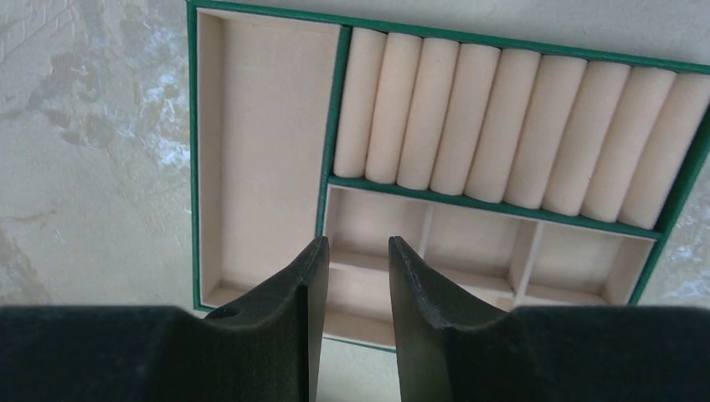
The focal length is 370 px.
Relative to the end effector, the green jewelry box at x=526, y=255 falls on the right.
